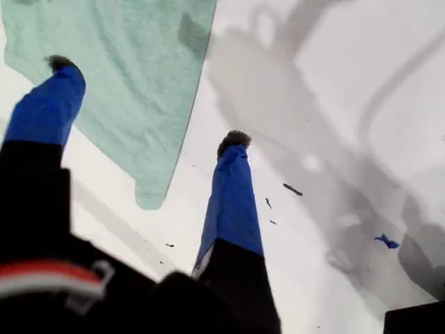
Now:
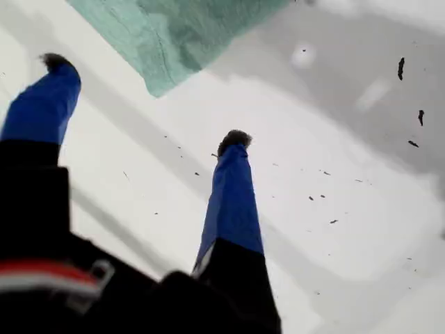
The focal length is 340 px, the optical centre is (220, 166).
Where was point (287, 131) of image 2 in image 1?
[202, 209]
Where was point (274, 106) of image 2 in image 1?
[189, 191]
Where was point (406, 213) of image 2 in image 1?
[298, 269]
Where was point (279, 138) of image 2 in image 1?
[198, 214]
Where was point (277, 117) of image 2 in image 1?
[193, 199]
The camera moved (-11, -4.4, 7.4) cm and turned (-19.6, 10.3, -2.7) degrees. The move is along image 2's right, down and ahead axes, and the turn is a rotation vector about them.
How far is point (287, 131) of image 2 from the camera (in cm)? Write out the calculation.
Same point in image 1: (202, 209)
Lens distortion: small
Corrected for the turn = (202, 209) rotated by (19.6, -10.3, 2.7) degrees = (139, 88)
Parallax in x = 139 - 287 = -148 px
Pixels from centre = 139 - 220 = -81 px
Depth = (focal length * move right - pixels from centre * move ahead) / parallax = (340 * (-11) - (-81) * 7.4) / (-148) = (-3740 - (-599.4)) / (-148) = -3140.6 / (-148) = 21.2 cm
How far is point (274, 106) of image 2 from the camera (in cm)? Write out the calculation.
Same point in image 1: (189, 191)
Lens distortion: small
Corrected for the turn = (189, 191) rotated by (19.6, -10.3, 2.7) degrees = (124, 68)
Parallax in x = 124 - 274 = -150 px
Pixels from centre = 124 - 220 = -96 px
Depth = (focal length * move right - pixels from centre * move ahead) / parallax = (340 * (-11) - (-96) * 7.4) / (-150) = (-3740 - (-710.4)) / (-150) = -3029.6 / (-150) = 20.2 cm
